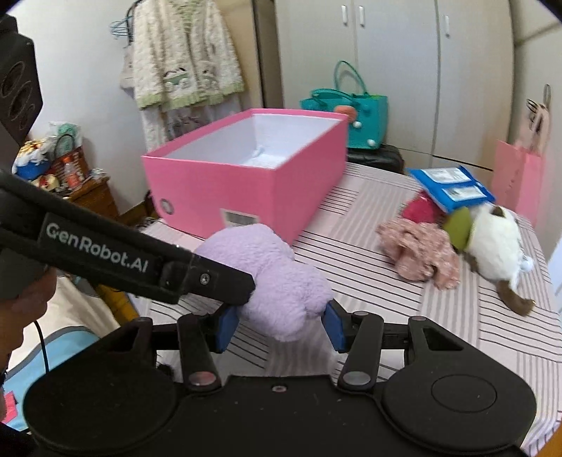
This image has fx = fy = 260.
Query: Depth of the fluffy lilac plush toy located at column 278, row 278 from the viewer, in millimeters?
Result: 131 mm
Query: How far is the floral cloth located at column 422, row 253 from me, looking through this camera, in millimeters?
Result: 233 mm
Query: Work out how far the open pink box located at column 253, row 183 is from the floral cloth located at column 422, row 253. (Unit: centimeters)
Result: 17.9 cm
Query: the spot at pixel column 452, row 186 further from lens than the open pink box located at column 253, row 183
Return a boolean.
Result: True
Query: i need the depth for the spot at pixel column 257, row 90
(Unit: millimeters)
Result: 1228 mm
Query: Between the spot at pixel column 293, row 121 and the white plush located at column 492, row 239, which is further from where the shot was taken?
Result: The spot at pixel column 293, row 121
